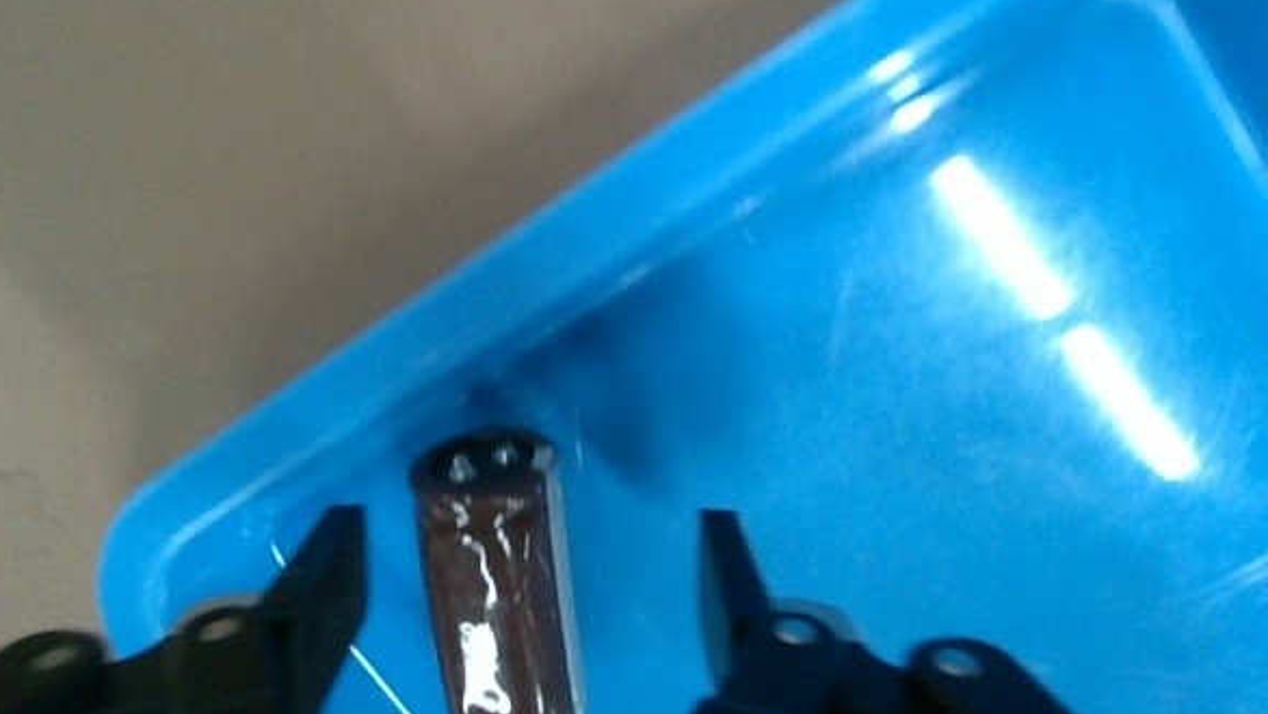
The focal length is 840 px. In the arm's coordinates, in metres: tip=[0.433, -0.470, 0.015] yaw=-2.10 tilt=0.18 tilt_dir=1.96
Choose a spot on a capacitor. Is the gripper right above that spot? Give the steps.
Capacitor: pixel (500, 591)
Spot straight below the gripper: (529, 577)
Gap right in the image ≈ -0.002 m
Gap up in the image ≈ 0.009 m
Image right, in the arm's axes = (cos(yaw), sin(yaw)) = (cos(-2.10), sin(-2.10)) = (-0.505, -0.863)
Image up, in the arm's axes = (-sin(yaw), cos(yaw)) = (0.863, -0.505)
Move = gap right × image right + gap up × image up = -0.002 × (-0.505, -0.863) + 0.009 × (0.863, -0.505) = (0.009, -0.003) m
Target = tip + move = (0.433, -0.470) + (0.009, -0.003) = (0.442, -0.473) m
Length of the move = √(0.009² + (-0.003)²) = 0.009 m
Lined up (within 0.02 m)? 0.009 < 0.02, so yes
